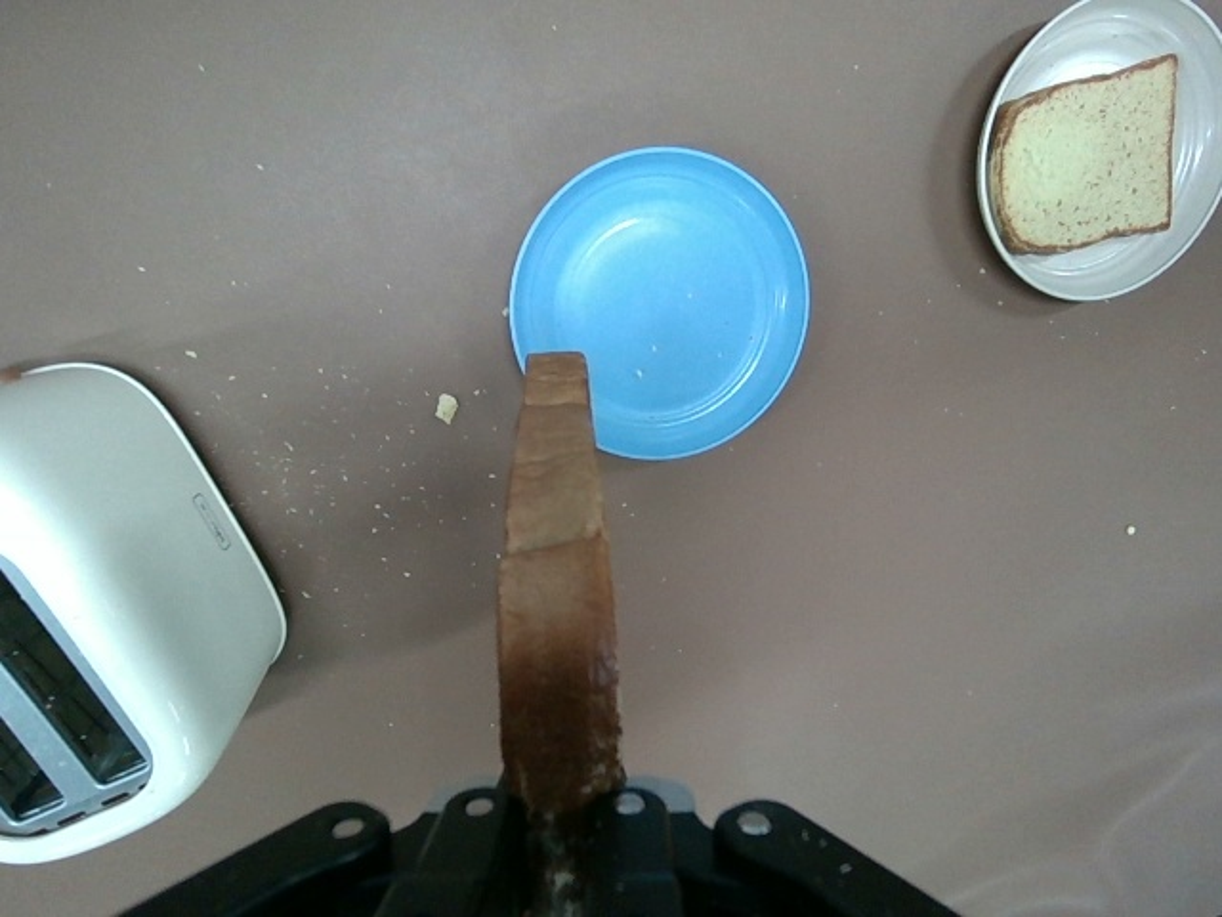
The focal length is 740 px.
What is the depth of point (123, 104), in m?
0.41
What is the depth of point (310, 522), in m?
0.50
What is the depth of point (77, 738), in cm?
35.7
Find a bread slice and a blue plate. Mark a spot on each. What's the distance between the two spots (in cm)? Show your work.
Bread slice: pixel (1079, 153), depth ~ 49.5 cm
Blue plate: pixel (659, 268), depth ~ 48.5 cm
Offset across the image ~ 29.6 cm
Depth offset = 49.5 - 48.5 = 1.0 cm
Distance = sqrt(offset across the image**2 + depth offset**2) = sqrt(29.6**2 + 1.0**2) = 29.6 cm
